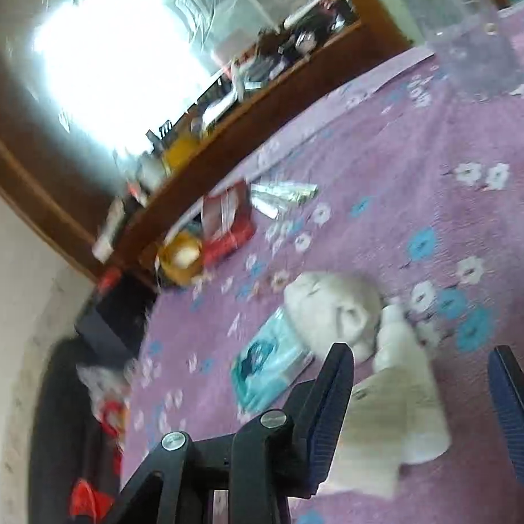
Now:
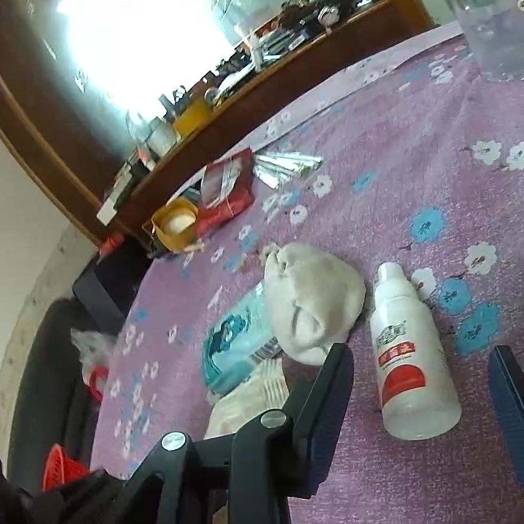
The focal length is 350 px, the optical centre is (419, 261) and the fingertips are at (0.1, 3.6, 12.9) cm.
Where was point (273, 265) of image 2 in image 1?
[294, 290]
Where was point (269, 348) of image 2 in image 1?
[299, 363]
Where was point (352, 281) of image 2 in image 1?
[370, 297]
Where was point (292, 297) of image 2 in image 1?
[320, 317]
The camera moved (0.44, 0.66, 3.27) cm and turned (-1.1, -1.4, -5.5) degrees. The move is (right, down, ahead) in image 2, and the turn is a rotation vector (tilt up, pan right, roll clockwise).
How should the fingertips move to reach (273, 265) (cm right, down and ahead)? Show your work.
In image 1: (294, 290)
Lens distortion: small
With the camera's turn undone = (294, 290) rotated by (1.1, 1.4, 5.5) degrees = (302, 271)
Disparity in x = 302 - 273 = 29 px
Pixels from centre = 302 - 419 = -117 px
Depth = (focal length × move right - pixels from centre × move ahead) / disparity = (350 × 0.44 - (-117) × 3.27) / 29 = (154 - (-382.59)) / 29 = 536.59 / 29 = 18.5 cm
Right of the camera ≈ -8.2 cm
Down from the camera ≈ 0.2 cm
Offset = (right, down, depth) - fingertips = (-8.2, 0.2, 18.5) - (0.1, 3.6, 12.9) = (-8.3, -3.4, 5.6) cm
Between the fingers? no
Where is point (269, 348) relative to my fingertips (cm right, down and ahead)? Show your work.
In image 1: (299, 363)
Lens distortion: too large to triangulate
Depth by eye ≈ 19.6 cm
Right of the camera ≈ -9.2 cm
Down from the camera ≈ 5.4 cm
Offset = (right, down, depth) - fingertips = (-9.2, 5.4, 19.6) - (0.1, 3.6, 12.9) = (-9.3, 1.8, 6.7) cm
Between the fingers? no
